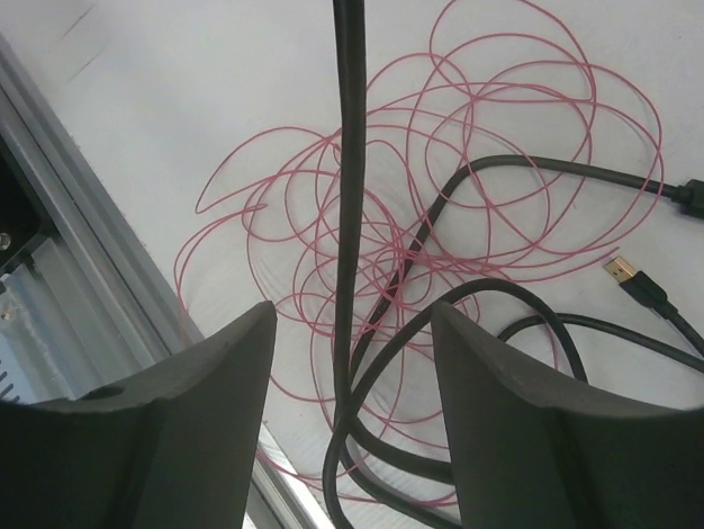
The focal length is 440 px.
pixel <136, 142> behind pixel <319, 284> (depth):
2.1 inches
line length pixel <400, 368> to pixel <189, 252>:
6.5 inches
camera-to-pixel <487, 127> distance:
10.5 inches
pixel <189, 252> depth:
12.0 inches
